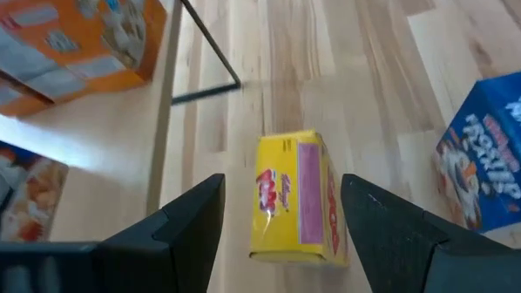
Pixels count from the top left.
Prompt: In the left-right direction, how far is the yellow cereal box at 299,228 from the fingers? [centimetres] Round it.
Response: 1 centimetre right

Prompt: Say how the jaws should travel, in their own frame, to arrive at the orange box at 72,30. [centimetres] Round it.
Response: 11 centimetres left; 6 centimetres up; 6 centimetres forward

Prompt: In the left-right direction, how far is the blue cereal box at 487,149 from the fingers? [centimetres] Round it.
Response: 12 centimetres right

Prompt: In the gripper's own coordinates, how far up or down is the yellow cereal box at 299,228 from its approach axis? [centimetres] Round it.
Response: 4 centimetres down

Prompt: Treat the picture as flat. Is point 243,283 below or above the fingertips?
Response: below

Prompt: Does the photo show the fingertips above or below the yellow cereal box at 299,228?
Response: above

